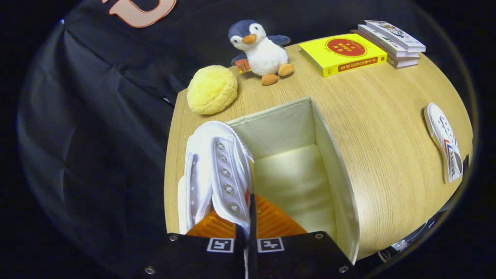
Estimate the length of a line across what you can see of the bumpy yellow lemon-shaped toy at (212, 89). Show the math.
Physical size ≈ 13.9 cm
Edge pixels: (187, 89), (237, 89)
Size in pixels = 237 - 187 = 50 px
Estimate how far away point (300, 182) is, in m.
0.27
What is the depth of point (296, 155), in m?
0.30
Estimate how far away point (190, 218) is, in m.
0.10
